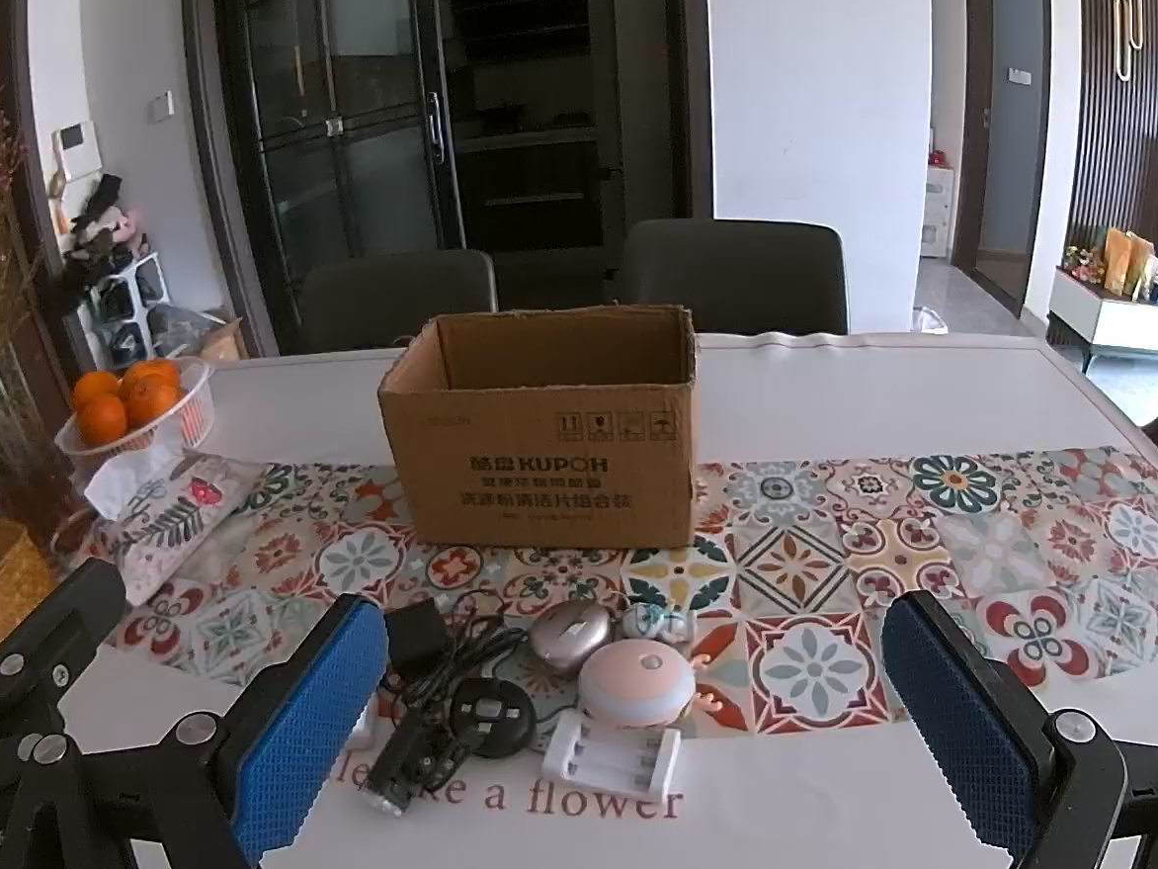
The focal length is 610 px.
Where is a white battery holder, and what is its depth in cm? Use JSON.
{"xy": [619, 757], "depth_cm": 32.7}
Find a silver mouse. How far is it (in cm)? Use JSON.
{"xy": [569, 634], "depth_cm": 38.1}
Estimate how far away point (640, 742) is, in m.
0.335
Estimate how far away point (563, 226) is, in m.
3.299
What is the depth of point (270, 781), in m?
0.064
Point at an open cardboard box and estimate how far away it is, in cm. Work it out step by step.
Location: (546, 431)
Endpoints: (384, 427), (693, 427)
Size in the image = 693 - 384 = 309 px
Real size ≈ 22.2 cm
Depth = focal length · real size / size in the image = 610 · 22.2 / 309 = 43.8 cm
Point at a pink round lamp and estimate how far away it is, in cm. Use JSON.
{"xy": [635, 683], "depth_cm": 33.9}
